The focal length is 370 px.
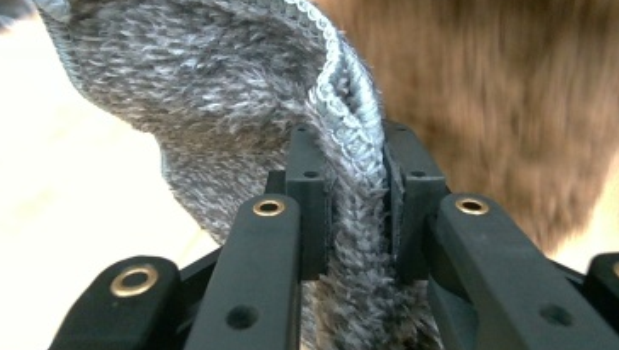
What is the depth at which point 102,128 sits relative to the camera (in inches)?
11.70

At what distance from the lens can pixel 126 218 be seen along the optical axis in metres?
0.242

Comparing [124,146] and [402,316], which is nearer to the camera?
[402,316]

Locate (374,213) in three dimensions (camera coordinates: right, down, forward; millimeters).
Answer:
(16, 9, 89)

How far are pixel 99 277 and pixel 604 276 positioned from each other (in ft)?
0.280

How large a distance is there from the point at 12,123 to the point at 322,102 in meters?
0.335

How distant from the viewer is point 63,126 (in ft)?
0.995

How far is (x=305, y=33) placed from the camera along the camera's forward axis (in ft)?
0.340

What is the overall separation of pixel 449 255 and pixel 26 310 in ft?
0.789

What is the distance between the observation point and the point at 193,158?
152mm

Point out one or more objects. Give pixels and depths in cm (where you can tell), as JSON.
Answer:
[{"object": "cloth", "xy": [221, 70], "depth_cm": 12.3}, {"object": "brown teddy bear", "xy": [517, 70]}]

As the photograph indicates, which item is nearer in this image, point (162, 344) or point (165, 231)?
point (162, 344)

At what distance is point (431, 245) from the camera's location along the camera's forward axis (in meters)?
0.081

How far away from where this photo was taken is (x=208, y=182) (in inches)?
6.12

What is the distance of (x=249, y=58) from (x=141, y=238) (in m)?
0.161

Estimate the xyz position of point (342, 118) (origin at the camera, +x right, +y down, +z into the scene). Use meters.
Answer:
(0.008, -0.014, 0.088)

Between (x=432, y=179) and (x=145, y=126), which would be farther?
(x=145, y=126)

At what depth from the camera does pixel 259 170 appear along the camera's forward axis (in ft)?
0.475
